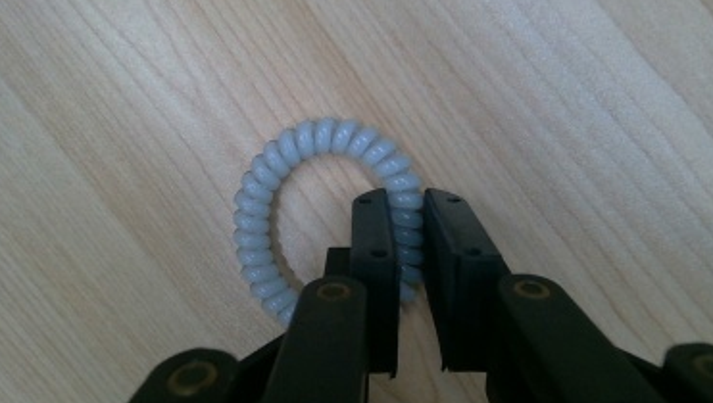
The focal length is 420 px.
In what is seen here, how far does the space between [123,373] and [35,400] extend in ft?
0.092

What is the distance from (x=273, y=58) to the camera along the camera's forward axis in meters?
0.107

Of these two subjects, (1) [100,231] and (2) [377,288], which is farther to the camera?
(1) [100,231]

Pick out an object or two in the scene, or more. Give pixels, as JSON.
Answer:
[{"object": "pale grey-blue coiled hair tie", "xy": [323, 206]}]

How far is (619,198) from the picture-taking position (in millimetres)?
104

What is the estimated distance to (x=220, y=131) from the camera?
110 millimetres

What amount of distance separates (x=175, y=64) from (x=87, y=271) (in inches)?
2.45

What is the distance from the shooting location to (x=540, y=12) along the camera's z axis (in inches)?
3.96

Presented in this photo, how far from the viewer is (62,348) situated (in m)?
0.121

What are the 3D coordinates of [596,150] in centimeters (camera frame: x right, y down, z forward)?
(6.1, -1.3, 10.3)

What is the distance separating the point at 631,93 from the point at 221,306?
0.120 metres

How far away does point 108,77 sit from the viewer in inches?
4.36

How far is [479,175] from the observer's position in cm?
10.7

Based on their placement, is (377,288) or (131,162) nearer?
(377,288)

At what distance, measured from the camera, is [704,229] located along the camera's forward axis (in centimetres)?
10.4

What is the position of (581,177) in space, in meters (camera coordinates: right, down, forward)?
(0.058, -0.006, 0.105)

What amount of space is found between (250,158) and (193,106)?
20 millimetres

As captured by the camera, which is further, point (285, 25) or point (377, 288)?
point (285, 25)
